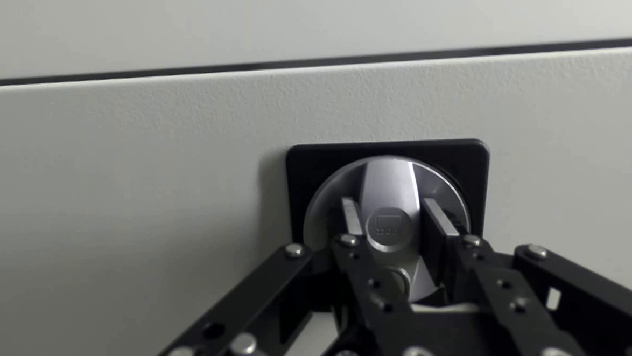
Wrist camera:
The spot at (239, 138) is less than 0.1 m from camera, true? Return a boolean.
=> False
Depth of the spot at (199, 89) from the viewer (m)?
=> I'd estimate 0.225 m.
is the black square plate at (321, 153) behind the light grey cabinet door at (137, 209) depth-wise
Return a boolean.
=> False
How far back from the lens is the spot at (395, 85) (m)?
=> Around 0.213 m.
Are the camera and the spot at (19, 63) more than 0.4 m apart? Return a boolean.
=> False
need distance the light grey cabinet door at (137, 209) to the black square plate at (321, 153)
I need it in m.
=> Estimated: 0.131 m.
